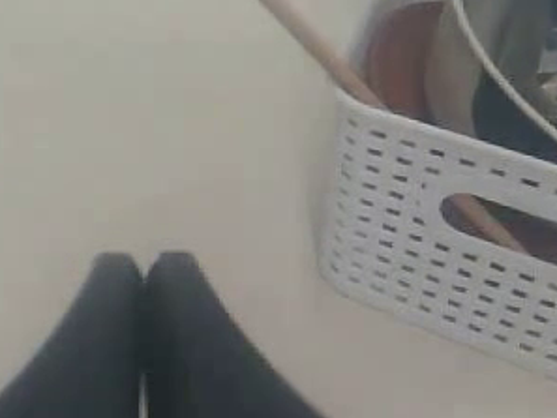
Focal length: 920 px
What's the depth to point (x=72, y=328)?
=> 0.094m.
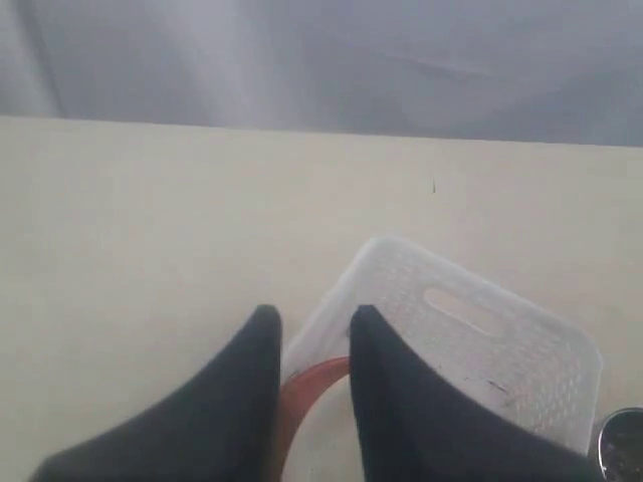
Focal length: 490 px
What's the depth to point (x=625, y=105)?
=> 0.832m.
